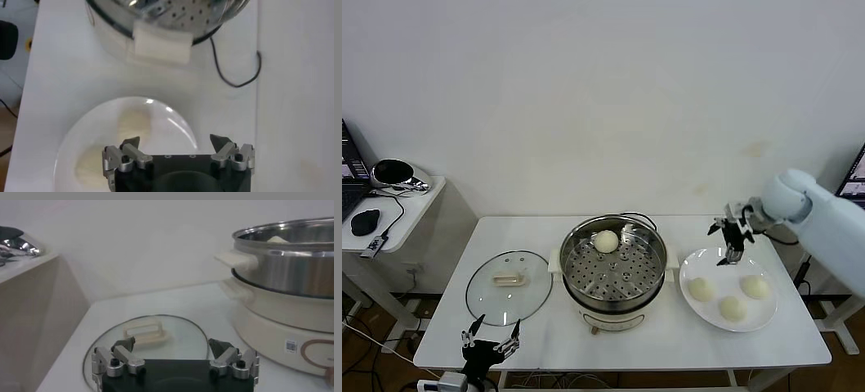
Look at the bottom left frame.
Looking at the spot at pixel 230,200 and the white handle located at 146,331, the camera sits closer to the white handle located at 146,331.
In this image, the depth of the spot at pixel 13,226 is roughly sixty centimetres.
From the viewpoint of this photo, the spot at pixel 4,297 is sixty-nine centimetres away.
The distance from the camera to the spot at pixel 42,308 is seventy-three centimetres.
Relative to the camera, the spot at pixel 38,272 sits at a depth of sixty-seven centimetres.
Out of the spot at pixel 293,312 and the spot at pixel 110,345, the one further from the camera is the spot at pixel 110,345.
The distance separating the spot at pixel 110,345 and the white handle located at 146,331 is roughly ten centimetres.
